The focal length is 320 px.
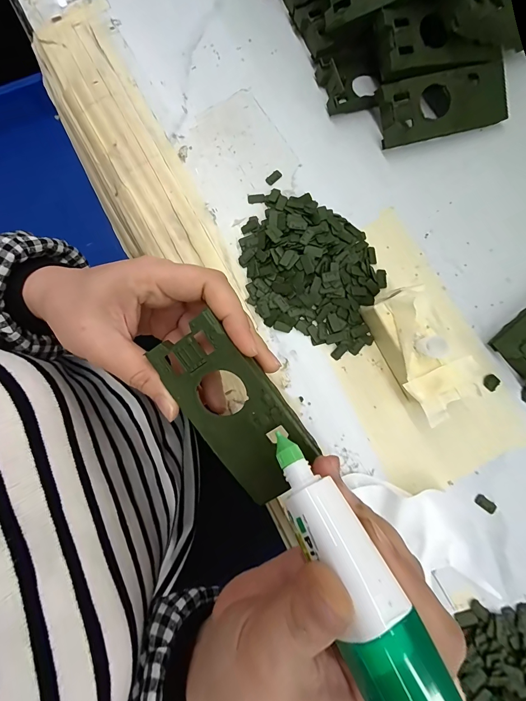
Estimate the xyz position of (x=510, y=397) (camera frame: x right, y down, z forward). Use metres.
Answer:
(0.183, 0.028, 0.271)

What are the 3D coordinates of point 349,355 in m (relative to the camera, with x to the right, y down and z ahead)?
(0.064, -0.002, 0.261)

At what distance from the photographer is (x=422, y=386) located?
23.0 centimetres

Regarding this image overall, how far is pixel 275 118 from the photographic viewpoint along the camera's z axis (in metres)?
0.254

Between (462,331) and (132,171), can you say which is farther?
(462,331)

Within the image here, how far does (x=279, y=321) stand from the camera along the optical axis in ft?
0.830

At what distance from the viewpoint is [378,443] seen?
265 millimetres

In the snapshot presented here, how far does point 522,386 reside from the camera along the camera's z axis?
0.271 meters

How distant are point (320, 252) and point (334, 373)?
0.094m

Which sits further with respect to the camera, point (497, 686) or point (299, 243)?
point (497, 686)

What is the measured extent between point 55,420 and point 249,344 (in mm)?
133

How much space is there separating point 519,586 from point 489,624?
0.033m

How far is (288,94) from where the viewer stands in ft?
0.832

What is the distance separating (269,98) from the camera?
25.3cm

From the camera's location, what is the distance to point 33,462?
0.180 m

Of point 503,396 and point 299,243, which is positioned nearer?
point 299,243

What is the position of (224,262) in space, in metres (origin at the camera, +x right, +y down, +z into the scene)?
(-0.033, -0.076, 0.252)

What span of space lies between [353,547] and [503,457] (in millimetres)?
191

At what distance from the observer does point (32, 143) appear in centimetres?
53.7

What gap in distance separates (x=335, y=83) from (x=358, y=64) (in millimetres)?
38

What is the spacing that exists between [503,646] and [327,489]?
0.711 ft
